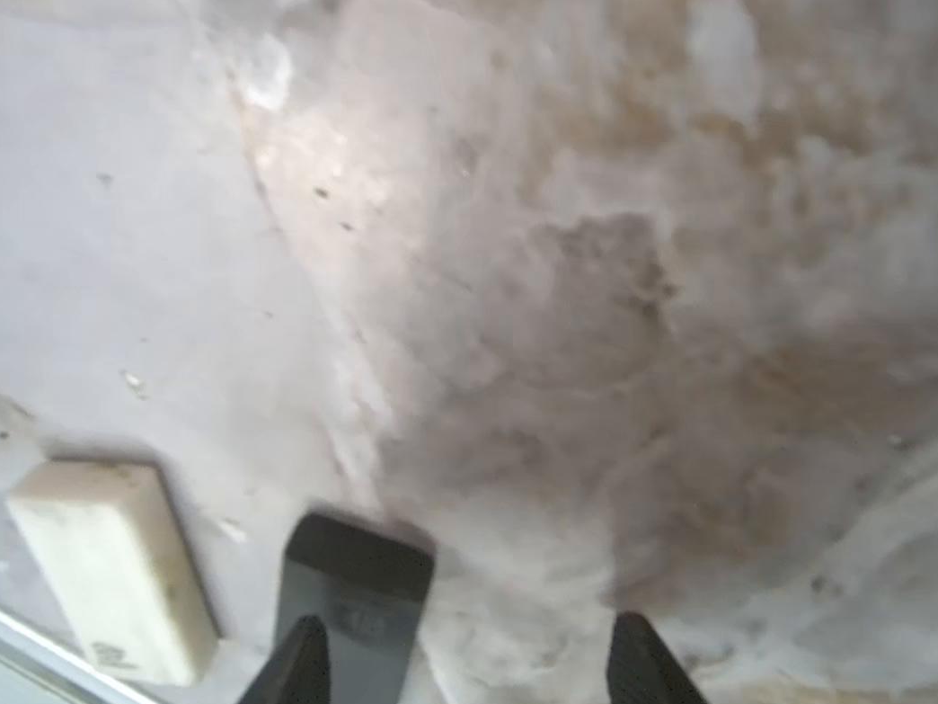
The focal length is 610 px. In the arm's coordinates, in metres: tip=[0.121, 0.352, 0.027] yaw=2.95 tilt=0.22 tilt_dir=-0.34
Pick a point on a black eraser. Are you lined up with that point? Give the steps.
Black eraser: at (359, 601)
Where the gripper would land: (489, 586)
Offset right in the picture ≈ -0.020 m
Offset up in the picture ≈ 0.002 m
Picture right, in the arm's axes = (cos(yaw), sin(yaw)) = (cos(2.95), sin(2.95)) = (-0.982, 0.190)
Picture up, in the arm's axes = (-sin(yaw), cos(yaw)) = (-0.190, -0.982)
Move = offset right × picture right + offset up × picture up = -0.020 × (-0.982, 0.190) + 0.002 × (-0.190, -0.982) = (0.019, -0.006) m
Goal = tip + move = (0.121, 0.352) + (0.019, -0.006) = (0.140, 0.346) m
Length of the move = √(0.019² + (-0.006)²) = 0.01992 m
Lined up (within 0.02 m)? 0.01992 < 0.02, so yes
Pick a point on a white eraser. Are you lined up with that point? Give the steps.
White eraser: at (117, 572)
Where the gripper would land: (489, 586)
Offset right in the picture ≈ -0.064 m
Offset up in the picture ≈ 0.000 m
Picture right, in the arm's axes = (cos(yaw), sin(yaw)) = (cos(2.95), sin(2.95)) = (-0.982, 0.190)
Picture up, in the arm's axes = (-sin(yaw), cos(yaw)) = (-0.190, -0.982)
Move = offset right × picture right + offset up × picture up = -0.064 × (-0.982, 0.190) + 0.000 × (-0.190, -0.982) = (0.063, -0.012) m
Goal = tip + move = (0.121, 0.352) + (0.063, -0.012) = (0.184, 0.340) m
Length of the move = √(0.063² + (-0.012)²) = 0.064 m
Lined up (within 0.02 m)? 0.064 ≥ 0.02, so no
